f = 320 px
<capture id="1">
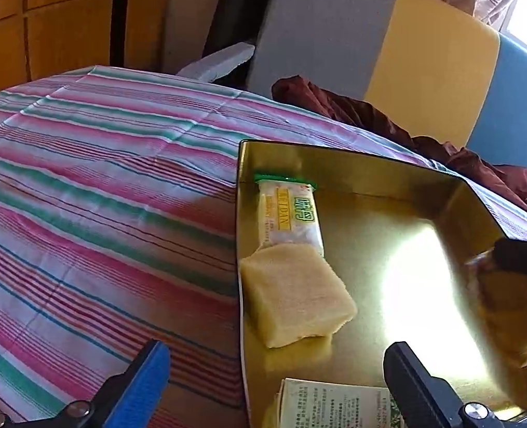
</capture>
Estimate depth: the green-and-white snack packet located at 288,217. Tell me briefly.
27.4 centimeters, roughly.
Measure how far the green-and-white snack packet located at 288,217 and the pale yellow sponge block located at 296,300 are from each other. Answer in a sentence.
That's roughly 9.7 centimeters.
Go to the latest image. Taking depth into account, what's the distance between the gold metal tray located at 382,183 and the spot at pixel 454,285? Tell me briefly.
Estimated: 14.2 centimeters.
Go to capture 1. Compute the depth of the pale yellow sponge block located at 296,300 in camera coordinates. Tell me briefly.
About 19.1 centimeters.
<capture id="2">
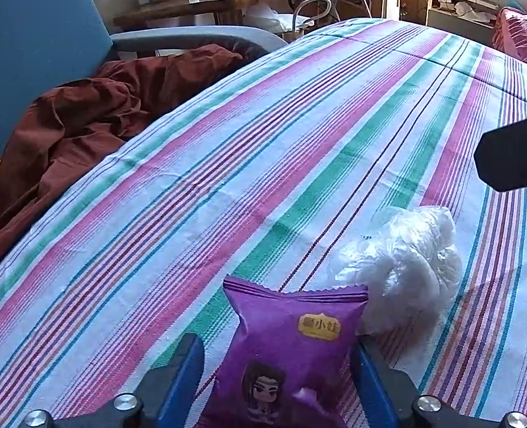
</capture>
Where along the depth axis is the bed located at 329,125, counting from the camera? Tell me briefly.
Roughly 23.9 centimeters from the viewpoint.
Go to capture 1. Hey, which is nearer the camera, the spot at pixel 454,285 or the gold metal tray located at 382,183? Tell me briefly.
Going with the spot at pixel 454,285.
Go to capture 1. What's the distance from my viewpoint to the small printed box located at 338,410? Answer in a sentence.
That's 13.8 centimeters.
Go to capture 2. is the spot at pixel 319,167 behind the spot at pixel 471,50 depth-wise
no
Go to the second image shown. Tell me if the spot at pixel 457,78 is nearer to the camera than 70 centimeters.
yes
